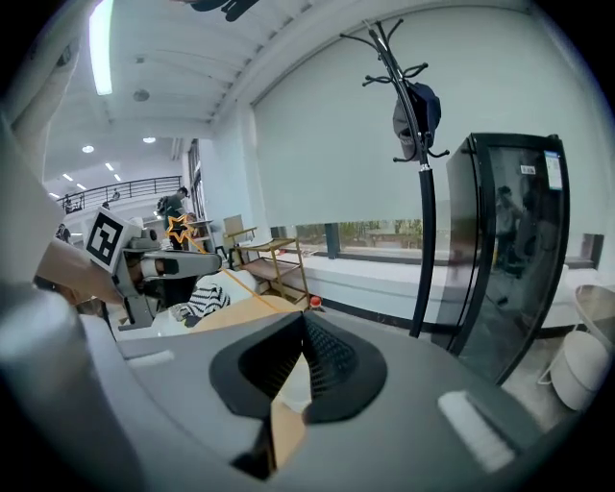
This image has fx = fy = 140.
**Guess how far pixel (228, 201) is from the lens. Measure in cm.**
Approximately 214.6 centimeters.

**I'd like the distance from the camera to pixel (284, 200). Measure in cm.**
Approximately 159.9 centimeters.

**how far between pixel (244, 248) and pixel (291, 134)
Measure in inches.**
Approximately 48.7 inches.

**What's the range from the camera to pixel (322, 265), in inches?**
Approximately 50.9 inches.

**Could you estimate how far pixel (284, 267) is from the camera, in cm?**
Approximately 118.3 centimeters.

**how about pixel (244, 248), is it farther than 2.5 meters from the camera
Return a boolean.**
False

